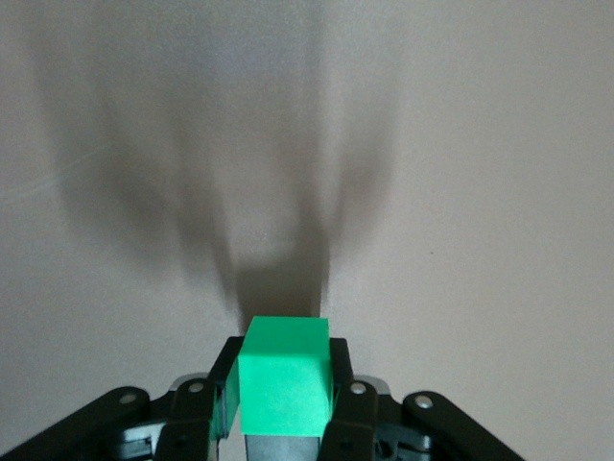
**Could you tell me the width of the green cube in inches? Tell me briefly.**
roughly 1.3 inches

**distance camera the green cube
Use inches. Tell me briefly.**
About 5.0 inches from the camera.

